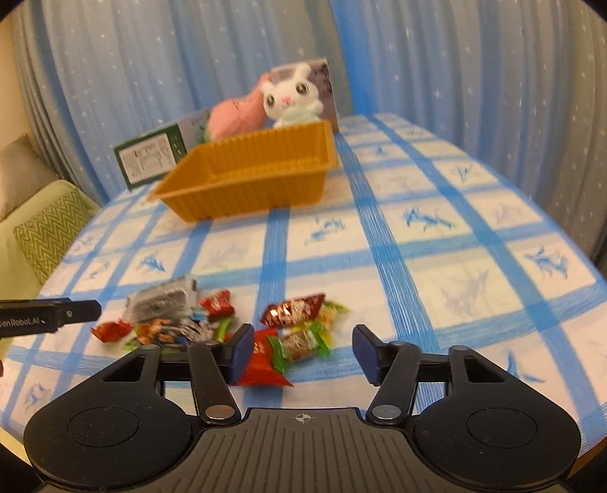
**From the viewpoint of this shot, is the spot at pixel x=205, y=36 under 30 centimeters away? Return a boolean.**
false

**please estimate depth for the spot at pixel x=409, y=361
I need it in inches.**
That's 3.1 inches.

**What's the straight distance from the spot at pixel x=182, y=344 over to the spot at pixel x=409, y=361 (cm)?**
Somewhere around 19.6 centimeters.

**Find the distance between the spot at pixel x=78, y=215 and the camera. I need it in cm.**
Close to 100.8 centimeters.

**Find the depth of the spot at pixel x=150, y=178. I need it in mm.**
It's roughly 622 millimeters from the lens.

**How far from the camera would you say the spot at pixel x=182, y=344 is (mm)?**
Roughly 216 millimeters.

